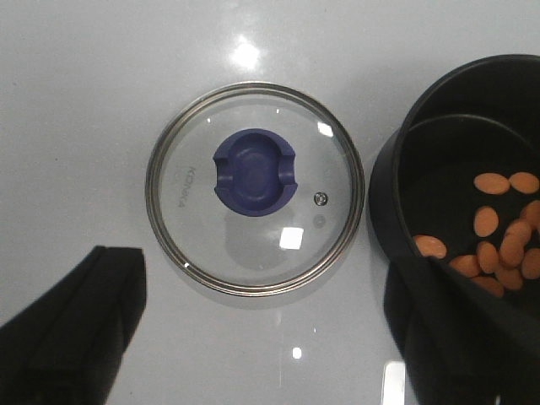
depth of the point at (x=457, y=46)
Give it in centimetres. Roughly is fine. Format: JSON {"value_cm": 36}
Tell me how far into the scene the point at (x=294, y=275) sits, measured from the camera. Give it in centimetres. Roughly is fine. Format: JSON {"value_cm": 33}
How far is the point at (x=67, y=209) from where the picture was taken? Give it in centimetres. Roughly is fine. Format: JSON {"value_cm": 33}
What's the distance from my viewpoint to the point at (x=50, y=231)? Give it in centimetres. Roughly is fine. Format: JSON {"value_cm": 33}
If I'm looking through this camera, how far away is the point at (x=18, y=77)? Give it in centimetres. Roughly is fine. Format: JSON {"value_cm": 36}
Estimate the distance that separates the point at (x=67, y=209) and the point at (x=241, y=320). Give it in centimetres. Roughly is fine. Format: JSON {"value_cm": 16}
